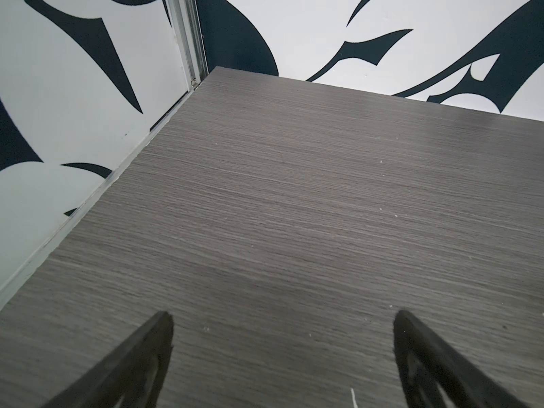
The 3D distance between the spot at pixel (x=172, y=163) and the spot at pixel (x=475, y=50) comes to 45cm.
From the viewpoint of this photo, the spot at pixel (x=46, y=177) is 23cm away.
The spot at pixel (x=511, y=320) has a depth from the camera of 17cm.
From the camera's viewpoint, the closer of the spot at pixel (x=172, y=163) and the spot at pixel (x=147, y=90) is the spot at pixel (x=172, y=163).
The camera is separated from the spot at pixel (x=315, y=162) by 27cm.
